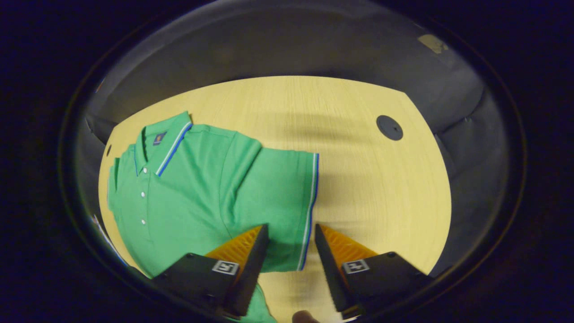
Of the surface at (257, 68) and the surface at (354, 211), which lies nearer to the camera? -> The surface at (354, 211), it seems.
Find the distance between the green polo shirt located at (192, 193) and the camera. Round it. -> It's about 0.14 metres away.
What is the depth value of the pale wooden table located at (358, 189)? Round it. -> Estimated at 0.15 metres.
Distance between the green polo shirt located at (192, 193) and the pale wooden table located at (358, 189) please
Round it. -> Looks like 0.20 metres.
Taking 0.25 metres as the threshold, is the surface at (399, 197) beyond it from the camera? -> No
What depth would a depth sensor at the camera report for the surface at (378, 118)? Round it. -> It's about 0.20 metres away.
Camera distance of the surface at (333, 100)? Round it. -> 0.21 metres.
camera to the surface at (270, 224) distance pls
Round it. -> The camera is 0.14 metres from the surface at (270, 224).
